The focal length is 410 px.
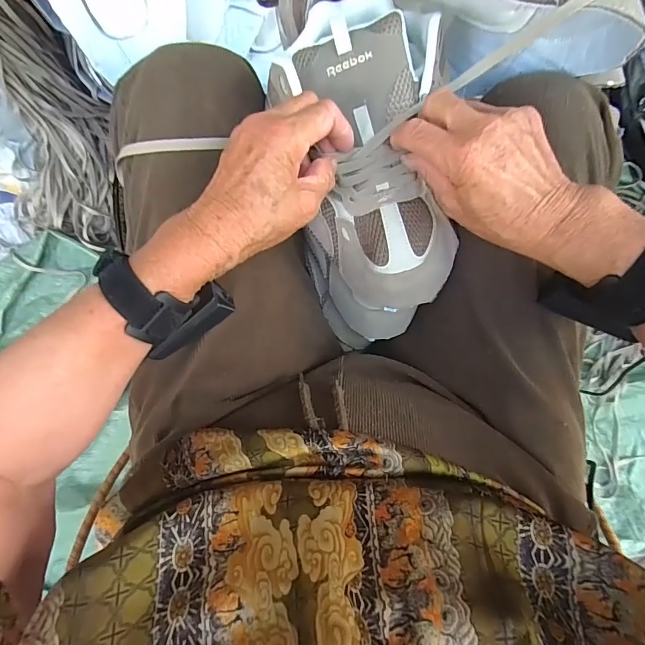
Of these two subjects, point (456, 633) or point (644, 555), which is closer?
point (456, 633)

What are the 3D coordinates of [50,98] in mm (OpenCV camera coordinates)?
(-431, -355, 637)

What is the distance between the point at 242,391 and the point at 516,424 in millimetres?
214

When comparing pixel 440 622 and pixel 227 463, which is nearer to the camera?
pixel 440 622

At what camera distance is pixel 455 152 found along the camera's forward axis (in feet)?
0.85

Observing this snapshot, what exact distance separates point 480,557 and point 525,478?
0.384ft

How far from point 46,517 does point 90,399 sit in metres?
0.08

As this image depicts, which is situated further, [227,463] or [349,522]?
[227,463]

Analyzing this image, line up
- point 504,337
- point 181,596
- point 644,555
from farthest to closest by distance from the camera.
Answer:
point 644,555 → point 504,337 → point 181,596

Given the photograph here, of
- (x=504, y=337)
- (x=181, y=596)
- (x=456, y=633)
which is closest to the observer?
(x=456, y=633)

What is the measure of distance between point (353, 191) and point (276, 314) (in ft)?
0.43

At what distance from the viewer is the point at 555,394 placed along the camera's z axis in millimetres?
329

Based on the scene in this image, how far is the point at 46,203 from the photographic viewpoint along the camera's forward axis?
27.09 inches

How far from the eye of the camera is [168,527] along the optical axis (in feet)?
0.68

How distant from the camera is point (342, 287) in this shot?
37.2cm

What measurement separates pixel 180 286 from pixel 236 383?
0.11 meters

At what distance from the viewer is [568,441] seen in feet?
1.08

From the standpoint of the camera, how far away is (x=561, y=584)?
208 mm

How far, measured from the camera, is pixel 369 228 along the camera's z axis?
0.33m

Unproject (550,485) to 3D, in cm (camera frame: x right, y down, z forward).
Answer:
(16.6, 11.8, 30.6)

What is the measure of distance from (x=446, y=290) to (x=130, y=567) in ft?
0.94

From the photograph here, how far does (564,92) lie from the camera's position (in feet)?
1.14

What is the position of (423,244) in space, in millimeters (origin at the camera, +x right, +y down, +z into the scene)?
(80, -62, 325)
